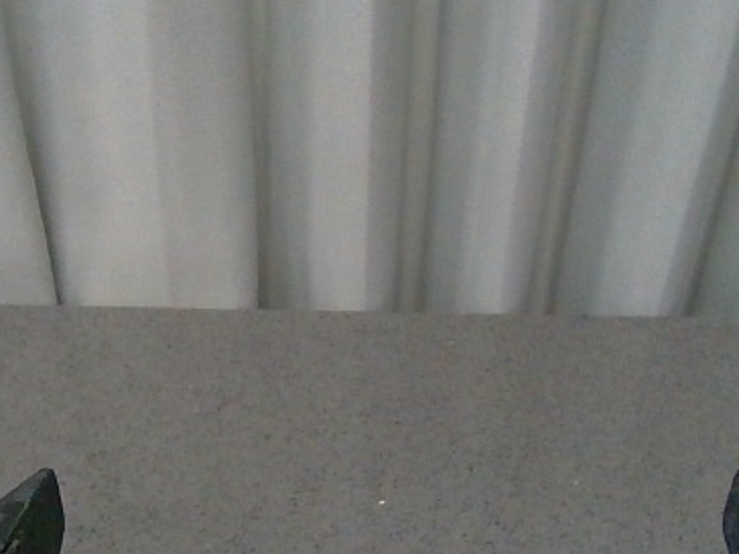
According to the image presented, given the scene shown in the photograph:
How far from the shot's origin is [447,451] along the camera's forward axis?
0.543 metres

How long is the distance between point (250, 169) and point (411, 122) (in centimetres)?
13.5

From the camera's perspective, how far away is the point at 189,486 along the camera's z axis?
0.502 meters

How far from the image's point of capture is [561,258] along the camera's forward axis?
0.745 m

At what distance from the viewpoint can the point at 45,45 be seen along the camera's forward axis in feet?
1.929

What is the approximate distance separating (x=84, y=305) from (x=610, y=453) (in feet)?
1.470

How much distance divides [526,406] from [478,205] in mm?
180

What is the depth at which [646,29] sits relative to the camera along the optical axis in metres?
0.630

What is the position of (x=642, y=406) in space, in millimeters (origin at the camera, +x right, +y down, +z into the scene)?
(199, 95, 602)

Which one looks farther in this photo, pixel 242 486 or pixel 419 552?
pixel 242 486

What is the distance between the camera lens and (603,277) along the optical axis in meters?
0.736

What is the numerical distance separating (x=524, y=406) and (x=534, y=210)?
178 mm

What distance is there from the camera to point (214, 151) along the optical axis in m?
0.624

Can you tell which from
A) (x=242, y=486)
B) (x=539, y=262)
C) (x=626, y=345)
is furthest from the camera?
(x=539, y=262)

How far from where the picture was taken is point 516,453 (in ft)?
1.790

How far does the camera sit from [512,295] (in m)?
0.721

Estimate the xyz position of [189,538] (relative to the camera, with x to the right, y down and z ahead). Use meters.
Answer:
(-0.105, 0.154, 0.463)

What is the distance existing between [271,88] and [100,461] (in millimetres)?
310

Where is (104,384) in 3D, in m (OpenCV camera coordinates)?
(-0.199, 0.081, 0.593)

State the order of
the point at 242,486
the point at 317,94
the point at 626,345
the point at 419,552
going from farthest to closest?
the point at 626,345
the point at 317,94
the point at 242,486
the point at 419,552

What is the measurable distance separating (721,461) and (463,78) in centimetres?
33.6

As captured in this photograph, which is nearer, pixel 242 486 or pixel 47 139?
pixel 242 486

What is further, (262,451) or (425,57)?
(425,57)
